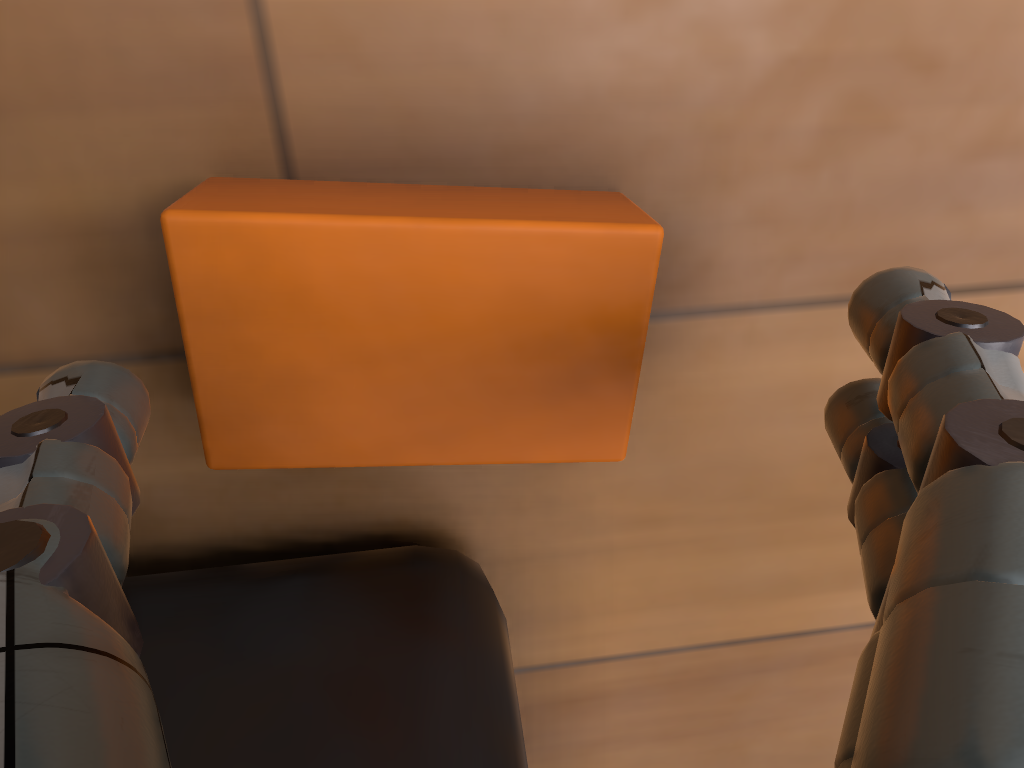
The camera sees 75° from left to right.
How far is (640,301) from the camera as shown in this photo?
0.474ft

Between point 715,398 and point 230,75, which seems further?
point 715,398

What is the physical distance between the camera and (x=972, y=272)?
0.625 ft

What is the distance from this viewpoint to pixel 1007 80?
16.6 cm

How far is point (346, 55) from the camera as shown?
14.5 cm

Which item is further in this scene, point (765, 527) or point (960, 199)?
point (765, 527)

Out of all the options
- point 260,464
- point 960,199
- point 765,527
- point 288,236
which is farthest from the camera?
point 765,527

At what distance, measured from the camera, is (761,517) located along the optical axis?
22.6 centimetres

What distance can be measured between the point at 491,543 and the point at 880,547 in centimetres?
13.9

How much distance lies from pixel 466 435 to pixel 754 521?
0.403 feet

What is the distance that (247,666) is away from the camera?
0.517 ft

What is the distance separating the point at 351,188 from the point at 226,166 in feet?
0.100

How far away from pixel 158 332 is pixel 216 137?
0.173 feet

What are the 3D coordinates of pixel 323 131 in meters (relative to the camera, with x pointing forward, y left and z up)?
(0.152, 0.043, 0.058)

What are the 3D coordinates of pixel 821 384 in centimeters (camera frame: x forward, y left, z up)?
(20.3, -9.5, 0.0)

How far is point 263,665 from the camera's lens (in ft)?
0.517

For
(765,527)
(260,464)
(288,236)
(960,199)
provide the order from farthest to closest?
(765,527), (960,199), (260,464), (288,236)

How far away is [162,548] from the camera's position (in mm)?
202

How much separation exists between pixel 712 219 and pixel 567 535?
4.31 inches

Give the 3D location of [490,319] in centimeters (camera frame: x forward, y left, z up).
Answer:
(14.2, 0.5, 1.4)

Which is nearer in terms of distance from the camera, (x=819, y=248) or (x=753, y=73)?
(x=753, y=73)

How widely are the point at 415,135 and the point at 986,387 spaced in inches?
4.89

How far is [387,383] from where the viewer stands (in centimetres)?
14.6
